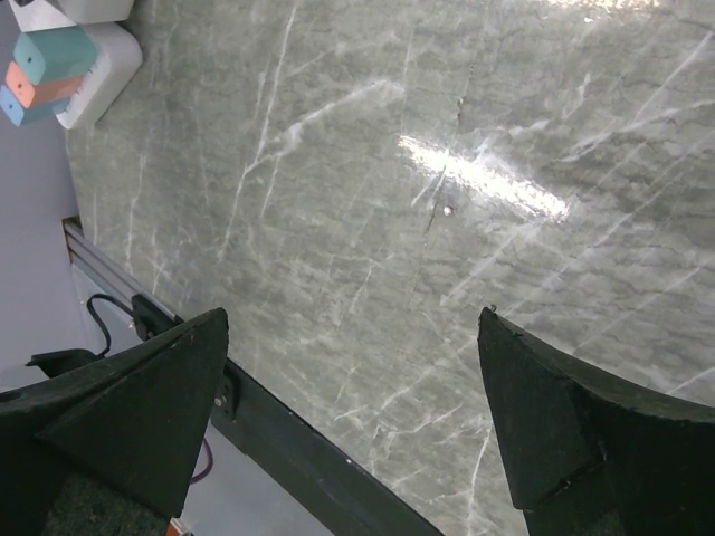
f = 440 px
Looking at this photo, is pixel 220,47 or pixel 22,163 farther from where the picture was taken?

It would be pixel 22,163.

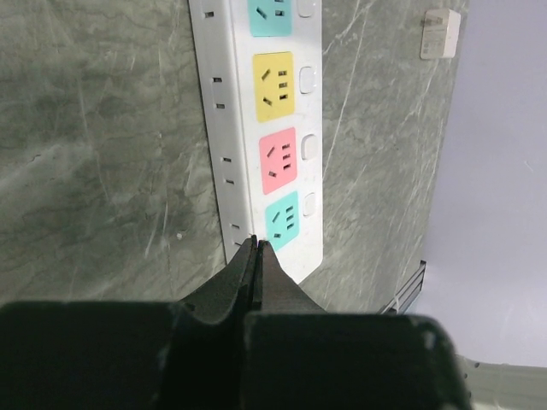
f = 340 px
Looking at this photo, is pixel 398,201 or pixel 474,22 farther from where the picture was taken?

It would be pixel 474,22.

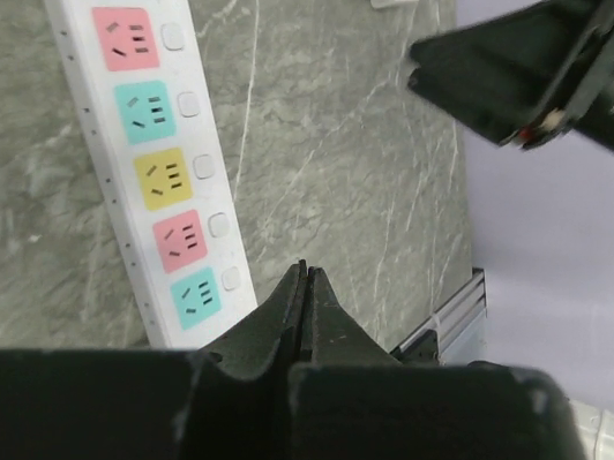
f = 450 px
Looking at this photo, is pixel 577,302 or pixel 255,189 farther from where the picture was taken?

It would be pixel 577,302.

